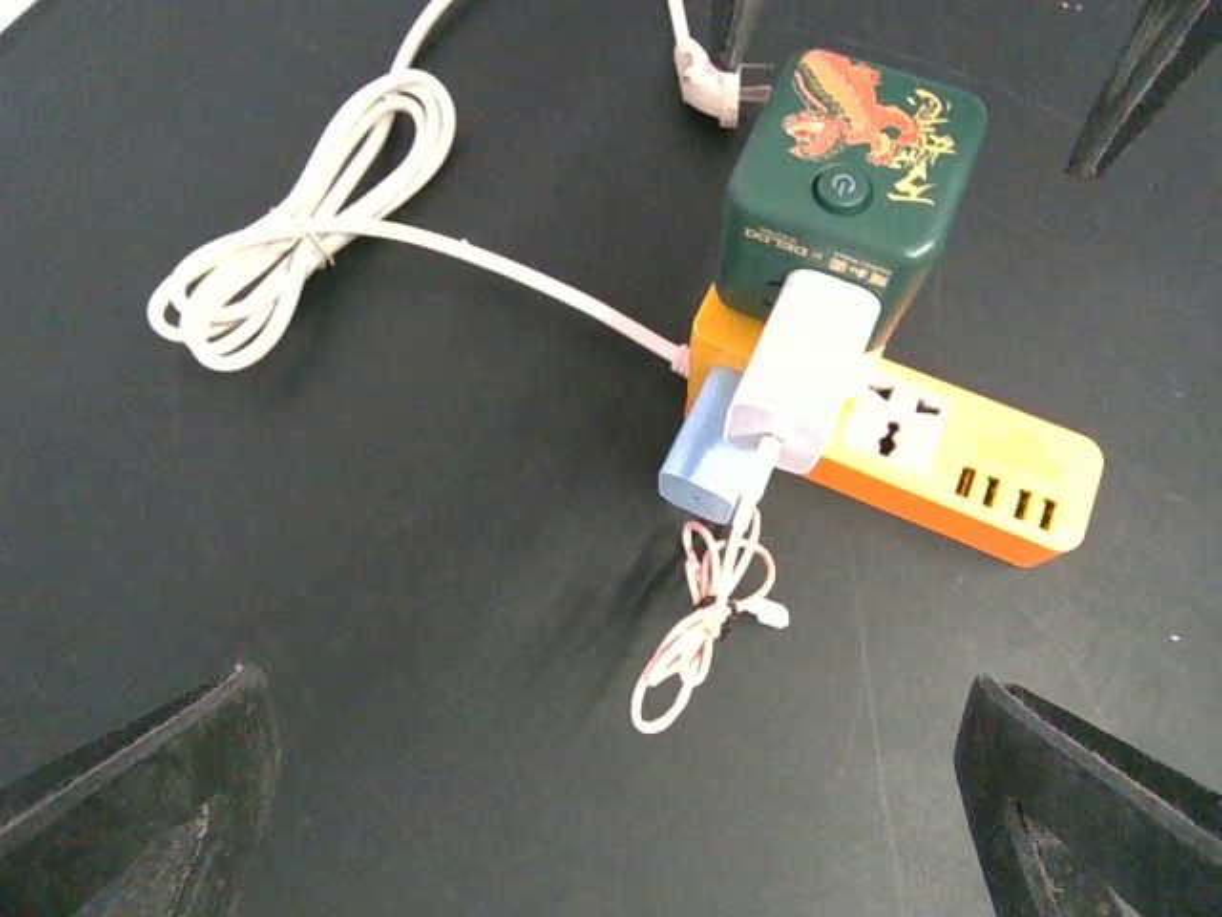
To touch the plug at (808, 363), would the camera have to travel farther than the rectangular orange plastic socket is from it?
No
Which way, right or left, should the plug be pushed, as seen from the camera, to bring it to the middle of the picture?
Left
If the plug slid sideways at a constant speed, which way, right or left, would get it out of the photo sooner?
Right
